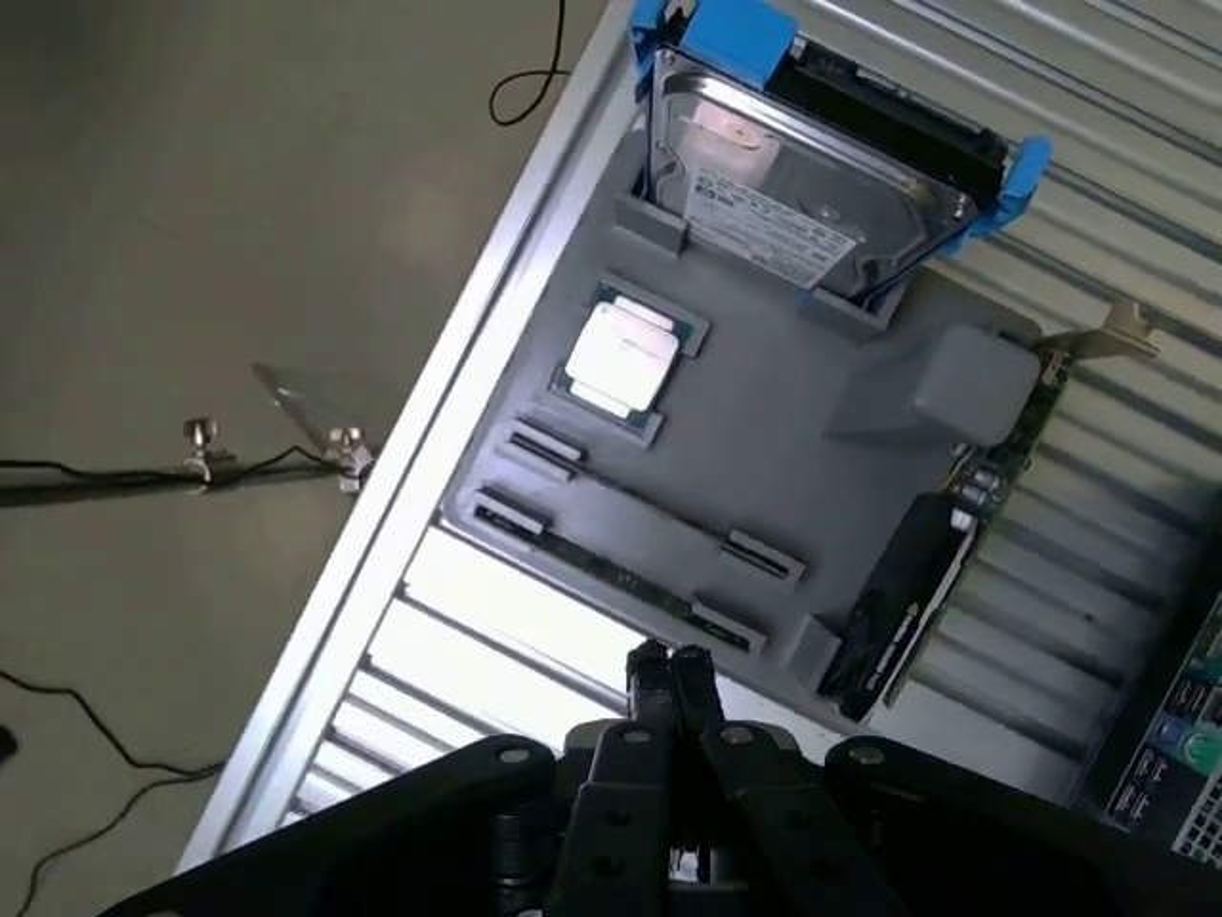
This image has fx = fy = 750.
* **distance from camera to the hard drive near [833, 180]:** 0.217m
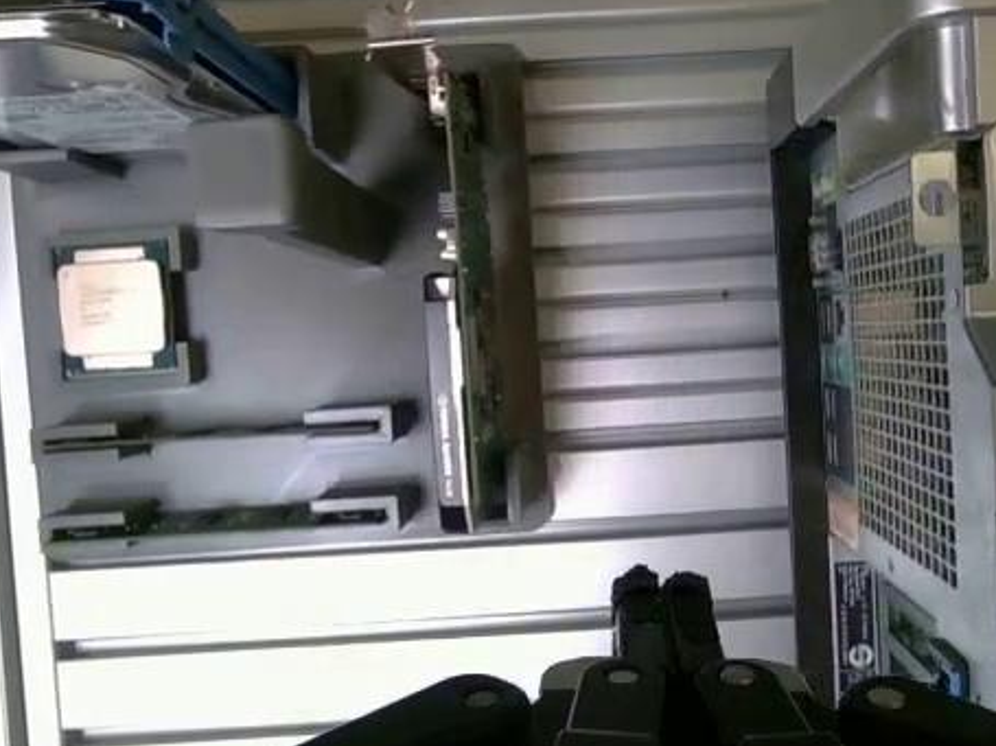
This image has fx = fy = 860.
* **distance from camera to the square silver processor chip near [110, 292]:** 0.344m
